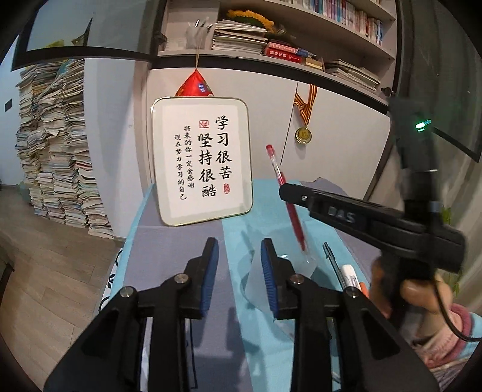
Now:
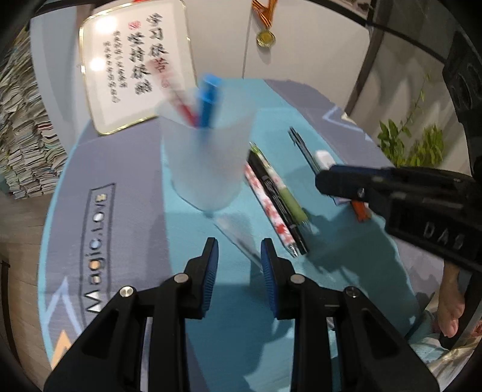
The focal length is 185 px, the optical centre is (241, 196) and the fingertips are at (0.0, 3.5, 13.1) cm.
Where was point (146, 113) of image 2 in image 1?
[210, 215]
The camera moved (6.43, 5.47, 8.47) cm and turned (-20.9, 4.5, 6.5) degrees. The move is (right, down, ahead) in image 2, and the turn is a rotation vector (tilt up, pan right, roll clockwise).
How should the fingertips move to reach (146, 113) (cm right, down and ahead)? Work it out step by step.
Same point in image 1: (210, 215)
Lens distortion: too large to triangulate
Estimated depth ≈ 25.5 cm
Right of the camera ≈ -15.8 cm
Down from the camera ≈ -13.7 cm
From the fingertips = (right, down, depth) - fingertips = (-15.8, -13.7, 25.5) - (0.0, 3.5, 13.1) = (-15.8, -17.2, 12.4) cm
Between the fingers? no
